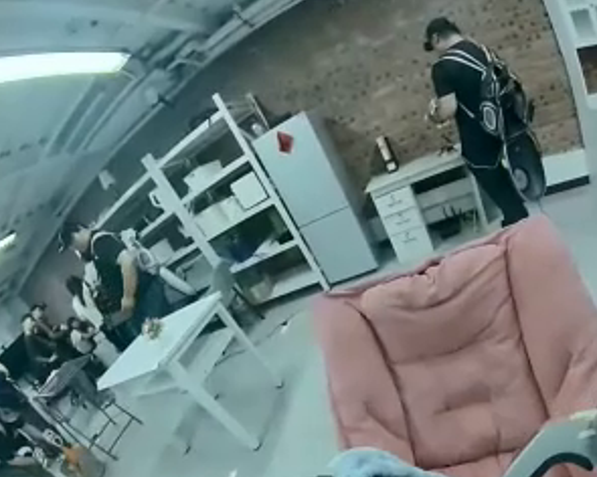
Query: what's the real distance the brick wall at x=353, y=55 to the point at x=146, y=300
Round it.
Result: Going straight from the brick wall at x=353, y=55 to the point at x=146, y=300 covers 2.8 metres.
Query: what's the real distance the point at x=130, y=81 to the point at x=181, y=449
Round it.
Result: Going straight from the point at x=130, y=81 to the point at x=181, y=449 covers 3.2 metres.
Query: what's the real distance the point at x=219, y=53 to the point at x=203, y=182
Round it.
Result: Going straight from the point at x=219, y=53 to the point at x=203, y=182 covers 1.3 metres.
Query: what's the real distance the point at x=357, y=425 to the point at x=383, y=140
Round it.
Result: Going straight from the point at x=357, y=425 to the point at x=383, y=140 covers 2.7 metres.
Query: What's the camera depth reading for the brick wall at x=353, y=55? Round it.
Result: The depth at the brick wall at x=353, y=55 is 2.8 metres.
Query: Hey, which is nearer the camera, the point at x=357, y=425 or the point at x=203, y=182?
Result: Between the point at x=357, y=425 and the point at x=203, y=182, the one more in the foreground is the point at x=357, y=425.
